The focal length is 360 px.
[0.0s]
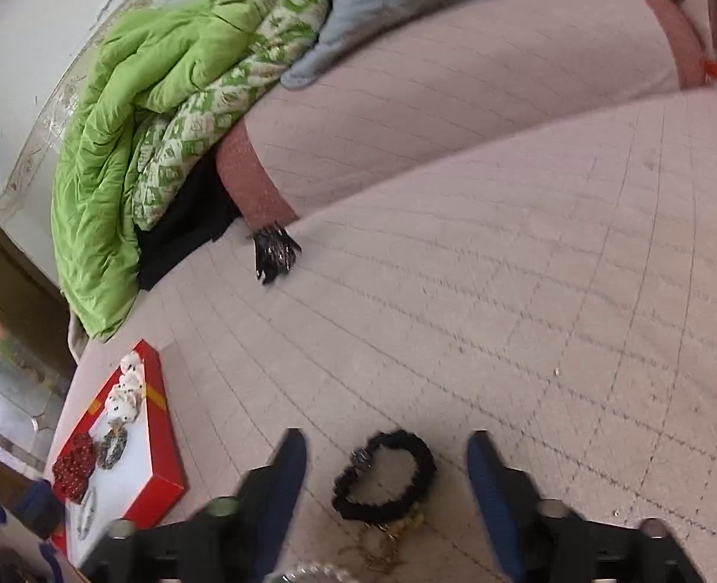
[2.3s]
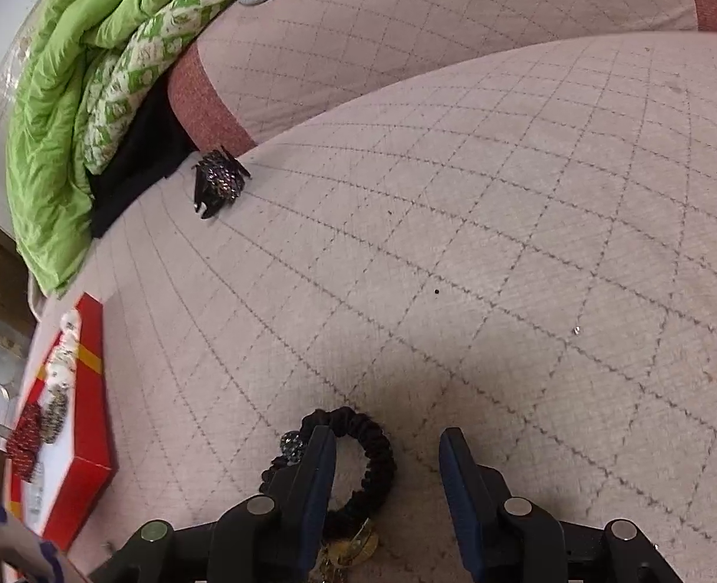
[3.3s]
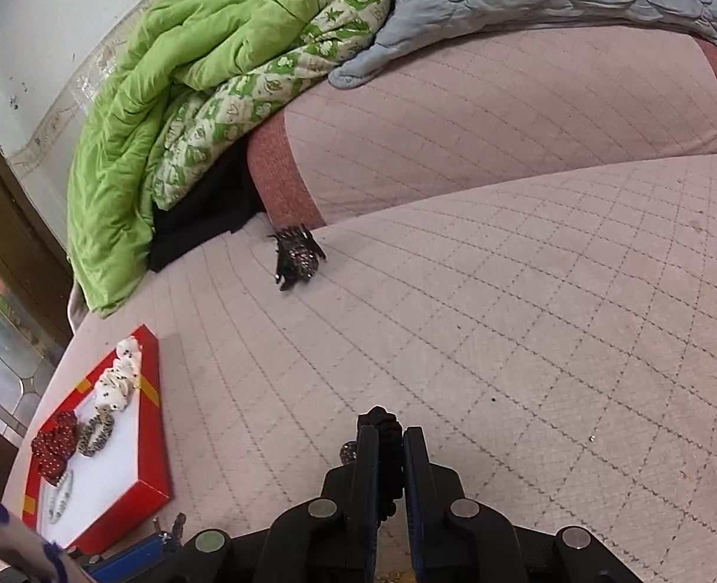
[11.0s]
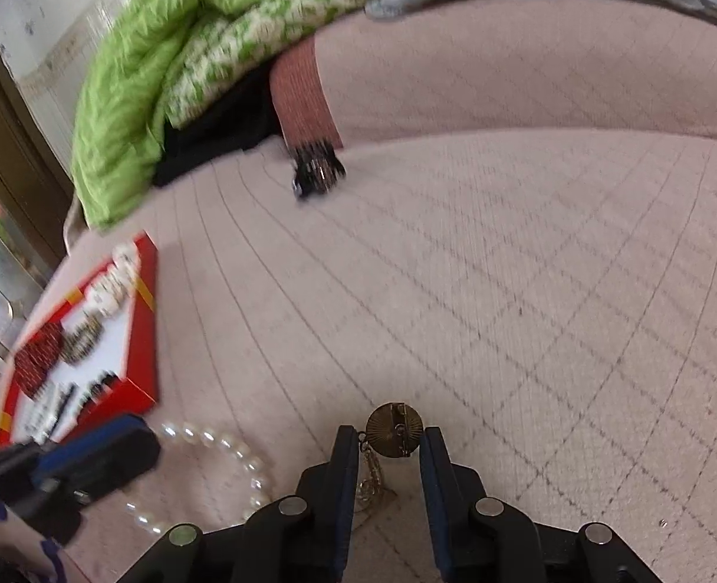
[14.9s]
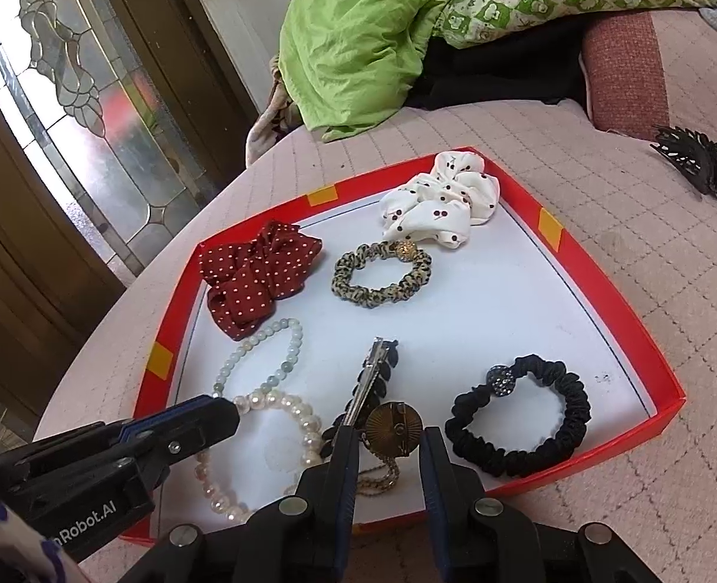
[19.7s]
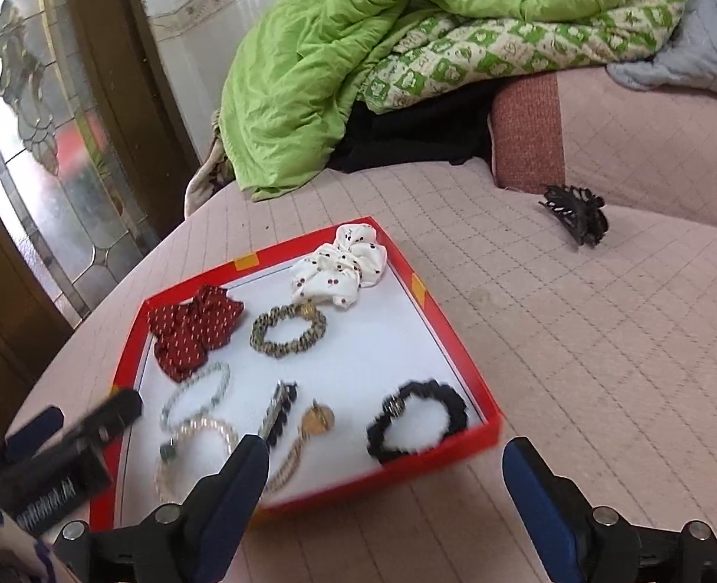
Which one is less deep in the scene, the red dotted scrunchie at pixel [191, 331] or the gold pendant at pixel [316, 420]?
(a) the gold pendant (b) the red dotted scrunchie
a
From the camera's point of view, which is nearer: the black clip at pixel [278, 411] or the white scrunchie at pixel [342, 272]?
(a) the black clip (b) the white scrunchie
a
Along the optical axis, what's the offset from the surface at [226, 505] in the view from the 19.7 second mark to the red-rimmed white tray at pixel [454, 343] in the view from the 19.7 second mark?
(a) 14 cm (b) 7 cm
a
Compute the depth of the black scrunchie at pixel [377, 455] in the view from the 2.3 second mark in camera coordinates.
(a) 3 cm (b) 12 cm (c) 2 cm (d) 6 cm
b
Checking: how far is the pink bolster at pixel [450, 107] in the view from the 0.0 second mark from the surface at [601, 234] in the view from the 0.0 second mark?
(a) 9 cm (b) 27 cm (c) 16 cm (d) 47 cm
b
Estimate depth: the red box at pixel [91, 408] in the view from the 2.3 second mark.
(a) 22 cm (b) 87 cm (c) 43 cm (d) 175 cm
a
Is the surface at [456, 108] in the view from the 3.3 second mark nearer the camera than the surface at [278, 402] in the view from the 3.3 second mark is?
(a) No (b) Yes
a
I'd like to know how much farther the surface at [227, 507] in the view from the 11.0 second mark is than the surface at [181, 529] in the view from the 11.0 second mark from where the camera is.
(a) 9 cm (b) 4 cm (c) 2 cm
a
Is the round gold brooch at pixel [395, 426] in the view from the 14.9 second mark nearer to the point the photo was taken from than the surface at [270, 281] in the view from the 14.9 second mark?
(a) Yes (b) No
a
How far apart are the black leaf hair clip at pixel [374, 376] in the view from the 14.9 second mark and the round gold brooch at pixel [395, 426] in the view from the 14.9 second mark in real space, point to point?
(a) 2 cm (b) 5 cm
b
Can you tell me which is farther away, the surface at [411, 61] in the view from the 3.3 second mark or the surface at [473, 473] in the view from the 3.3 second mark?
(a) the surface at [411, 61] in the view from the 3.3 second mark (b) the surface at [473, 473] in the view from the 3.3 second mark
a
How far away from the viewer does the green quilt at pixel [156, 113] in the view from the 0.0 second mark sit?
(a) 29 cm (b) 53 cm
b
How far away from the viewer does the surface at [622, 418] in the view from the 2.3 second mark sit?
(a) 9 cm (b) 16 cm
a
